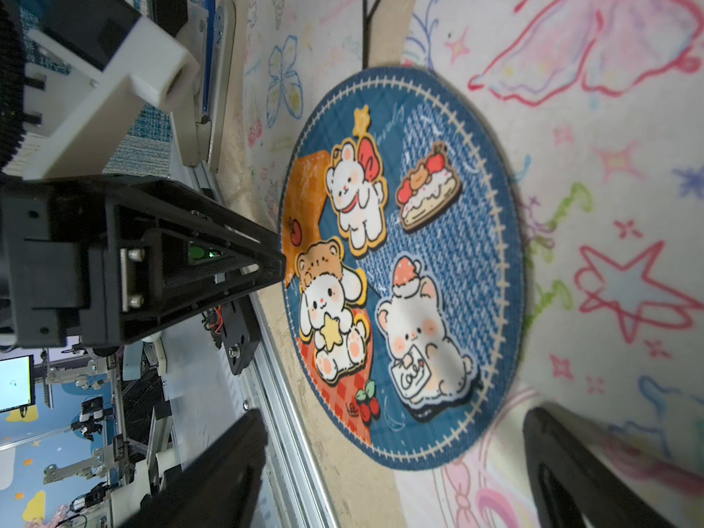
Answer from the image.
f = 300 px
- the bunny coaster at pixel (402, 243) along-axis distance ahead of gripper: 6 cm
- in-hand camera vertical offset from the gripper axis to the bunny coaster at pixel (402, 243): up 3 cm
